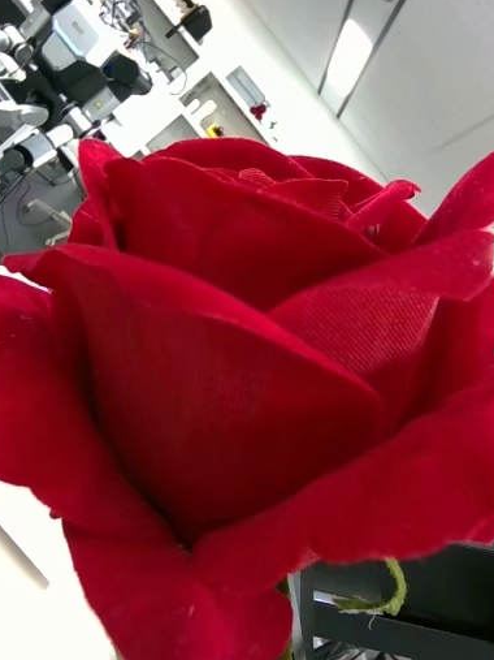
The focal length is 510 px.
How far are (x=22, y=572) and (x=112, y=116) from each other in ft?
8.570

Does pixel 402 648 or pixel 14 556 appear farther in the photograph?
pixel 14 556

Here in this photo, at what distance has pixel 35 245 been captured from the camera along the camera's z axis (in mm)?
3254

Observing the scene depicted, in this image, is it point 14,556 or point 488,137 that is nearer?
point 14,556

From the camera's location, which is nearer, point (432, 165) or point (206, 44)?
point (432, 165)

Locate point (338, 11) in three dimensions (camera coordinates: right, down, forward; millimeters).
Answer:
(719, -2501, 3881)

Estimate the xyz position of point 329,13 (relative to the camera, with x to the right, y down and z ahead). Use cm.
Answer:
(66.9, -256.2, 400.8)

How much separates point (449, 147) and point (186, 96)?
113.59 inches

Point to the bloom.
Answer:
(222, 412)

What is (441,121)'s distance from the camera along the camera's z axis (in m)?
3.724

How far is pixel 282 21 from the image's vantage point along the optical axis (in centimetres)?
483.7

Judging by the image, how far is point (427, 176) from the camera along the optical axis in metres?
4.546

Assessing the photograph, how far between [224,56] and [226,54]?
39 mm

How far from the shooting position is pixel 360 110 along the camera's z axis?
477.9 centimetres

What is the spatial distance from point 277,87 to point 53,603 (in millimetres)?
5662

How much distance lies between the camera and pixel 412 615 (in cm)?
23.0

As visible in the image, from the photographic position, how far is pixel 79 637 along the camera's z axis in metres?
0.534

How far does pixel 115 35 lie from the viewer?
183.5 cm
